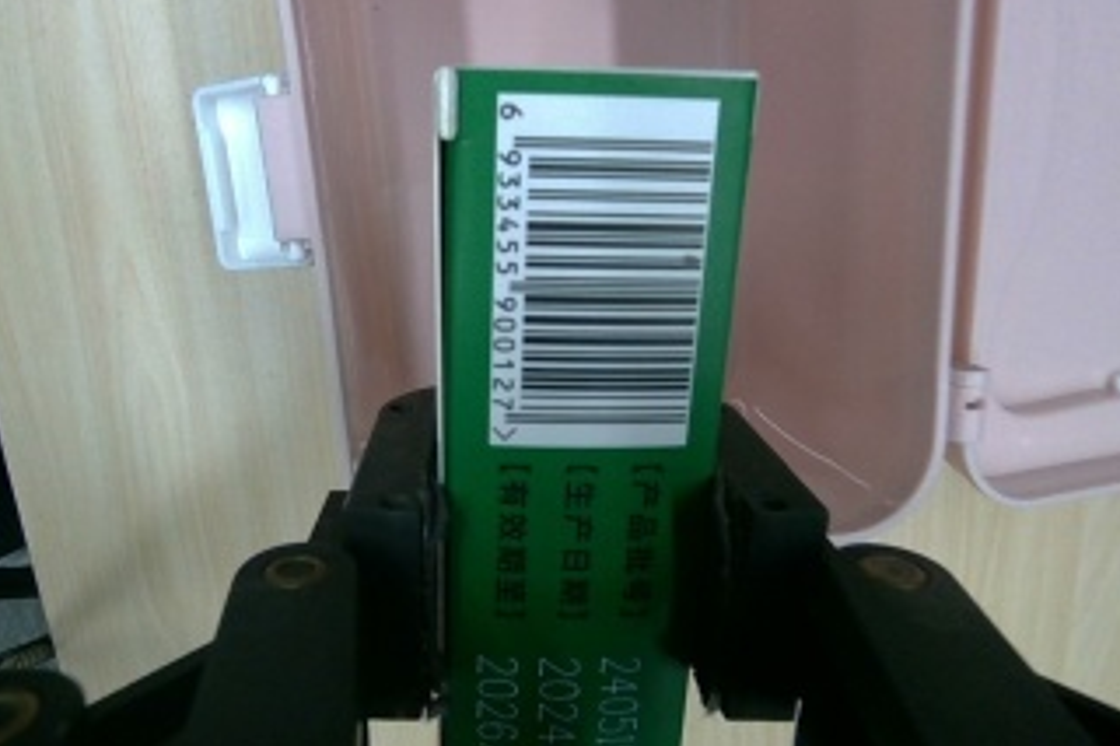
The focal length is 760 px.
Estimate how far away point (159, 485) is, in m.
0.322
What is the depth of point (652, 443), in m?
0.079
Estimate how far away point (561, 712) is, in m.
0.086
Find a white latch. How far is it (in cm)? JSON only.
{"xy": [246, 208], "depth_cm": 19.6}
